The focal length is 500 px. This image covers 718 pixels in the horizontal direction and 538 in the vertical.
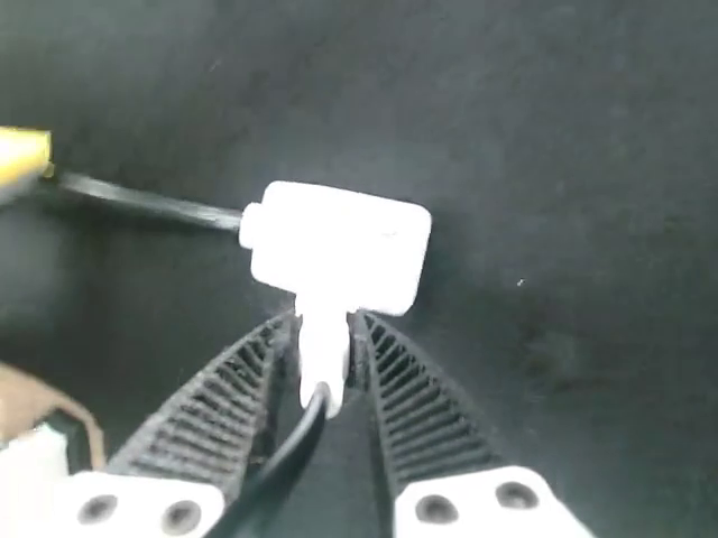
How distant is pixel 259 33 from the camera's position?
0.16m

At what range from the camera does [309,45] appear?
0.523ft

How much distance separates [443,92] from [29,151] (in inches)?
5.21

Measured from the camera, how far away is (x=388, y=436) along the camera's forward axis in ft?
0.30

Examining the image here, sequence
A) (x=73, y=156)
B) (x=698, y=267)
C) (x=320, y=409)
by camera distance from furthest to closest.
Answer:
(x=73, y=156) > (x=698, y=267) > (x=320, y=409)

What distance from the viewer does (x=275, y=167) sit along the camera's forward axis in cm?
16.3

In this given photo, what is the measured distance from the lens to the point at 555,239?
152 mm

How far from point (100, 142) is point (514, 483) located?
16.5 cm

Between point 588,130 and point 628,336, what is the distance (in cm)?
6.2

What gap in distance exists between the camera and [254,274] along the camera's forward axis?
0.499ft

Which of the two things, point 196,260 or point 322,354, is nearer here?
point 322,354

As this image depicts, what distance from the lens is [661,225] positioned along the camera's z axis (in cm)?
14.8

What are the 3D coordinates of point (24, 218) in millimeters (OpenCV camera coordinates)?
(-123, -18, 180)

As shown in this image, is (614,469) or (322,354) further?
(614,469)

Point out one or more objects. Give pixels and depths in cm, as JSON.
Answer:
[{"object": "white outlet socket", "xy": [337, 250], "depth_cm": 14.6}, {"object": "white two-prong plug", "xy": [323, 363], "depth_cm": 12.0}]

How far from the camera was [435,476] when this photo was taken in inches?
3.25

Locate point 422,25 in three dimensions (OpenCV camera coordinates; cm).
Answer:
(1.6, -7.4, 15.4)

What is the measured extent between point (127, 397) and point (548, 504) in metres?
0.15
